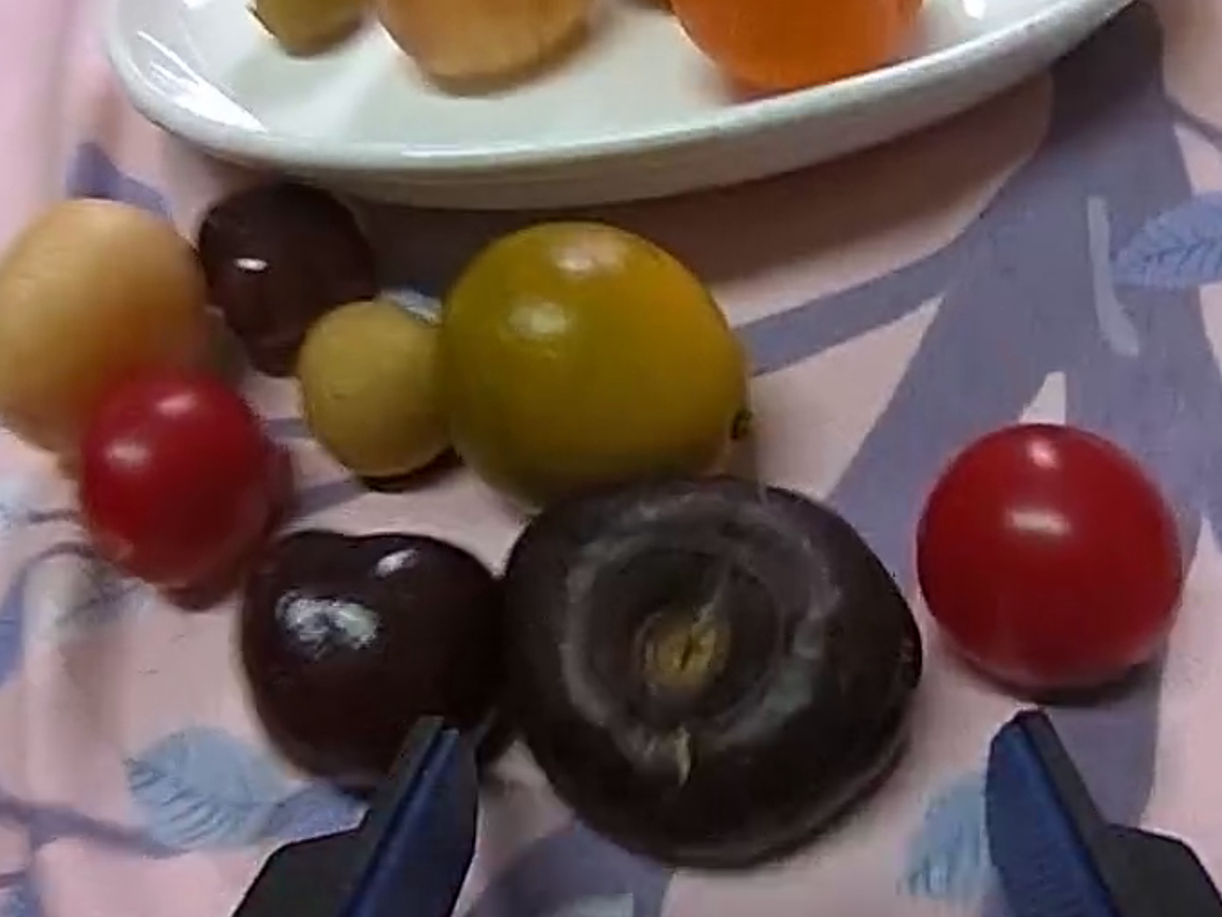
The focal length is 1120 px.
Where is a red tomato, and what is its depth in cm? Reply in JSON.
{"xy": [1045, 556], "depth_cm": 11.8}
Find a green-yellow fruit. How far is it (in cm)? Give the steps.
Pixel: (593, 357)
Edges: (438, 385), (729, 327)
Size in the image = √((729 - 438)² + (385 - 327)²) = 297 px
True size ≈ 3.9 cm
Depth = focal length · true size / size in the image = 1120 · 3.9 / 297 = 14.7 cm
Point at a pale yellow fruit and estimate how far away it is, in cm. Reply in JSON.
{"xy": [84, 317], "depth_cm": 14.6}
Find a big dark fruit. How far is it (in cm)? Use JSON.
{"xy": [713, 668], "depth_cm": 11.8}
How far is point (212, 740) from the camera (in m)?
0.141
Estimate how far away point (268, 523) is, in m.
0.158
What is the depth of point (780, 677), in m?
0.116
